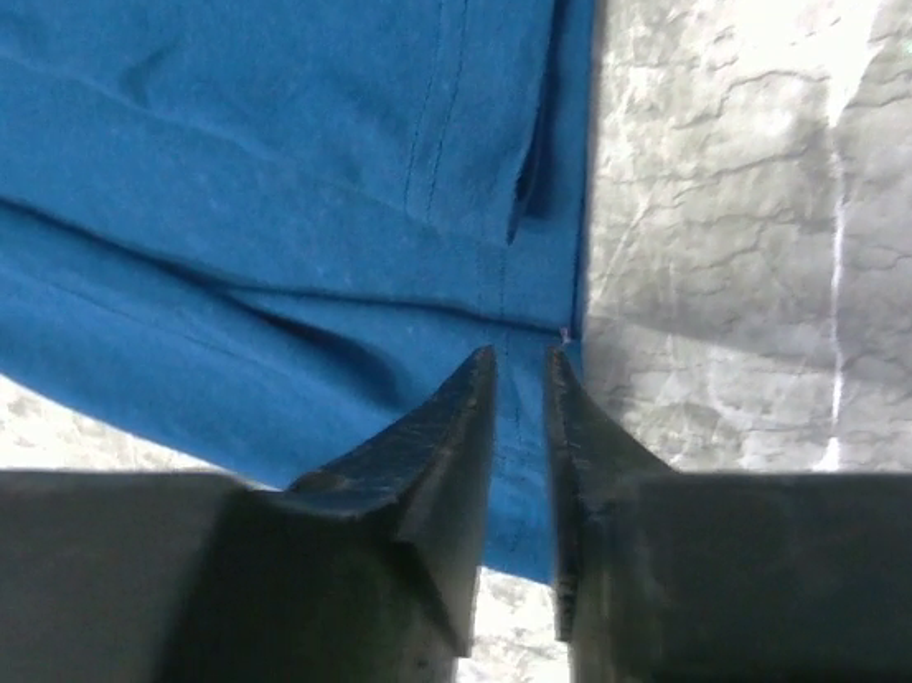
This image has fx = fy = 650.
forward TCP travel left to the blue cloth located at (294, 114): 4.6 centimetres.
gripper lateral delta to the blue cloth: 5.3 centimetres to the left.
